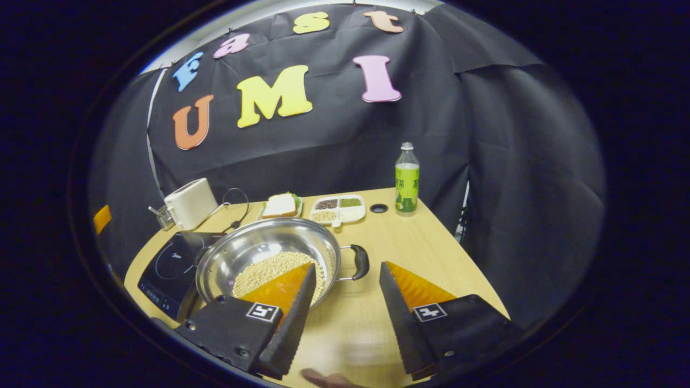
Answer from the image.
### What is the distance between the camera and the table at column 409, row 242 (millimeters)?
350 mm

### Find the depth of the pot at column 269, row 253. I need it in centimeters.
33.6 cm

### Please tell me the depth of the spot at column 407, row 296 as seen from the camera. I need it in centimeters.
8.4 cm

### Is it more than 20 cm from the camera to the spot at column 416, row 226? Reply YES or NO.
YES

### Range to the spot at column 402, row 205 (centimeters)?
43.5 cm

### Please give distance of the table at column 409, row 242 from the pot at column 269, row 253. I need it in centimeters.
30.6 cm

